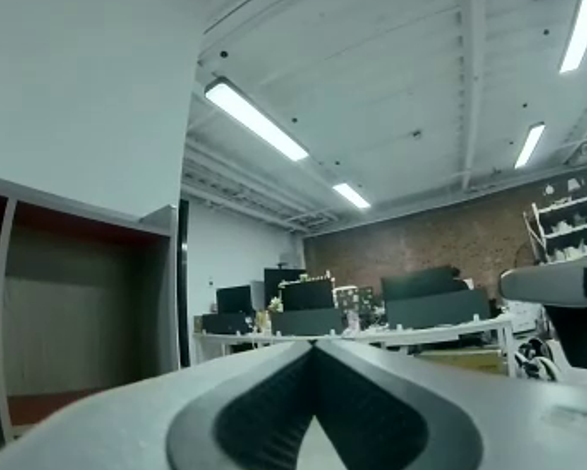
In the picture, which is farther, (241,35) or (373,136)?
(373,136)

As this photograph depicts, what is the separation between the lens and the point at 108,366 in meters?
0.388

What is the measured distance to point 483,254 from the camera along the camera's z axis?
3791 mm

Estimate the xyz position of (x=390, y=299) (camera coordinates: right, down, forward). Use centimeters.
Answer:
(82.0, 55.6, 209.7)

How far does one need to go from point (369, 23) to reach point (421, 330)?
2329 millimetres

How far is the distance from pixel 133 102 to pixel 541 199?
5.509m

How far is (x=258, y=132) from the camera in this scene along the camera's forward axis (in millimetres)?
1971

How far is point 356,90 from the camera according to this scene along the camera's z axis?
2.115 metres

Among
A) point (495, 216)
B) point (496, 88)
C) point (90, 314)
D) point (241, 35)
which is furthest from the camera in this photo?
point (495, 216)

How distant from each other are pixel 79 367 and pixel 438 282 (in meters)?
2.211

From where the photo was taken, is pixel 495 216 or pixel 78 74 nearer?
pixel 78 74

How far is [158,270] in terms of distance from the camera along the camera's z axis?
0.437 metres

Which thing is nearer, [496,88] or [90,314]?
[90,314]

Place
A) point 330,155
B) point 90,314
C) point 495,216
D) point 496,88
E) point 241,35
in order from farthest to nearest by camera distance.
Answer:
point 495,216, point 330,155, point 496,88, point 241,35, point 90,314

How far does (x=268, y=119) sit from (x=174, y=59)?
48.72 inches

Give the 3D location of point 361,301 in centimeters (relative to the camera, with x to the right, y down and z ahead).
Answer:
(63.6, 63.1, 237.0)

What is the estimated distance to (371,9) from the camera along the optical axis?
4.394ft

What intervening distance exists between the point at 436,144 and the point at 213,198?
3.207 m

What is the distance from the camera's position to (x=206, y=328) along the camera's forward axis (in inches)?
120.69

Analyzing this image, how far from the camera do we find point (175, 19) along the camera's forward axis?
0.664 meters

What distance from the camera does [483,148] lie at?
315.9cm

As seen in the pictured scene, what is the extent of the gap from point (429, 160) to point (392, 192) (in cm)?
97.3

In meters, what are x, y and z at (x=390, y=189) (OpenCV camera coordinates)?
(1.706, -0.793, 4.320)
